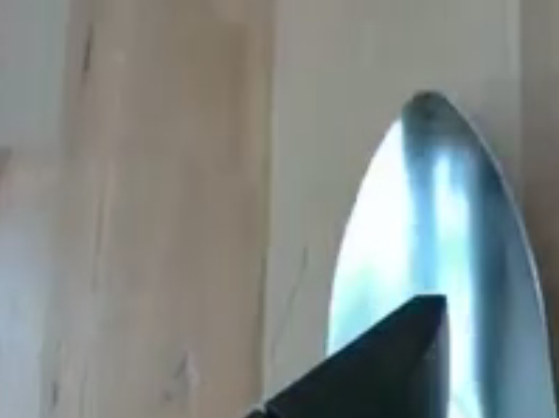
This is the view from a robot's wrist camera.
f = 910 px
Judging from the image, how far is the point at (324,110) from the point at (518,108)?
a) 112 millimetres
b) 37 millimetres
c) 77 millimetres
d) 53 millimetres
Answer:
b
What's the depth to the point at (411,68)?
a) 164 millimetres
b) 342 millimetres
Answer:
a
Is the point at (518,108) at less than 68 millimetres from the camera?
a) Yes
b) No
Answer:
b
